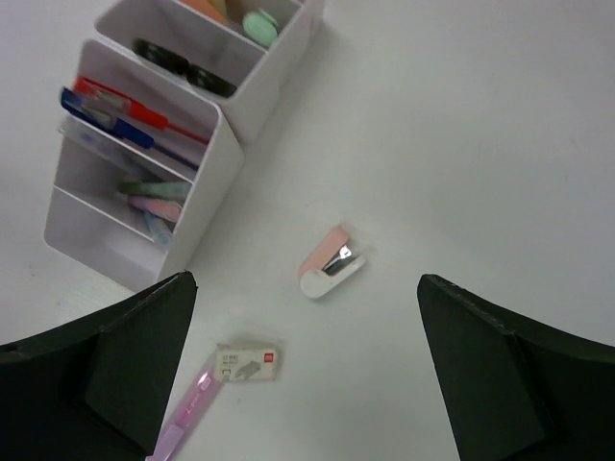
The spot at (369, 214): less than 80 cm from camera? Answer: Yes.
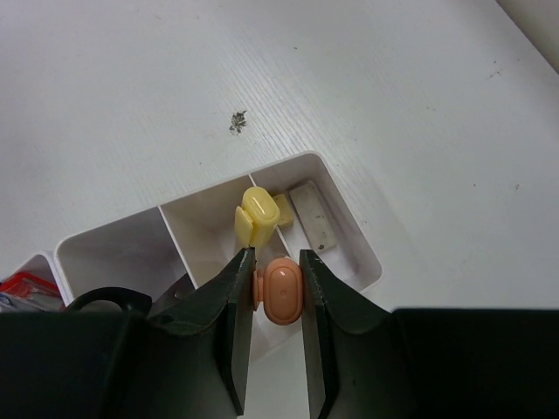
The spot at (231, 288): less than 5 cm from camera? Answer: No.
